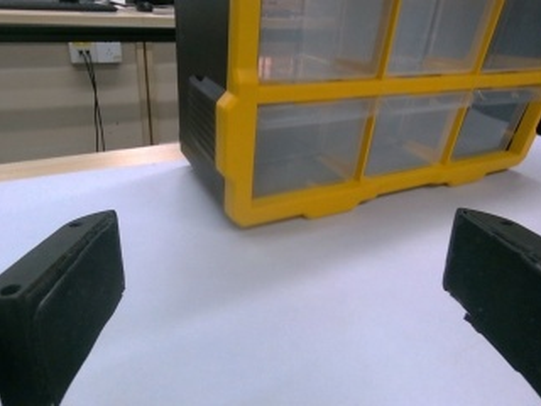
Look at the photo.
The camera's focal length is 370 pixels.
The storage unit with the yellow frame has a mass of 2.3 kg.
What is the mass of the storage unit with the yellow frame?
2.3 kg

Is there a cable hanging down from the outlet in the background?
Yes, a dark cable hangs down from the outlet.

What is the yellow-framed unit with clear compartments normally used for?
It is normally used for storing and sorting small items.

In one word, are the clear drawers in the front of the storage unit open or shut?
Shut

checking depth order, the drawer cabinet seen at (398, 102) or the point at (283, 48) nearer the camera?
the point at (283, 48)

How far is the drawer cabinet seen at (398, 102) away from the point at (301, 39)? No need to be exact.
approximately 5 in

